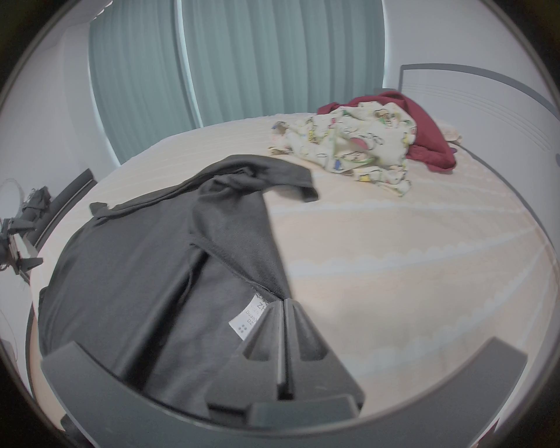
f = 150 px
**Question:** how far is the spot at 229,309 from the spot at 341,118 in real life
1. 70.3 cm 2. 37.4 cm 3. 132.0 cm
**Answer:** 2.

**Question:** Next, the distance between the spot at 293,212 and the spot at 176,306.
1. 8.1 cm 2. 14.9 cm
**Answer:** 2.

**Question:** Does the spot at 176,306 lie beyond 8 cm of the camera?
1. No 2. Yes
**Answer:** 2.

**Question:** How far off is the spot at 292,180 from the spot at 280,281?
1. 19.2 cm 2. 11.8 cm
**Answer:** 2.

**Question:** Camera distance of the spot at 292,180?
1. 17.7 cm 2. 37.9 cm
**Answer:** 1.

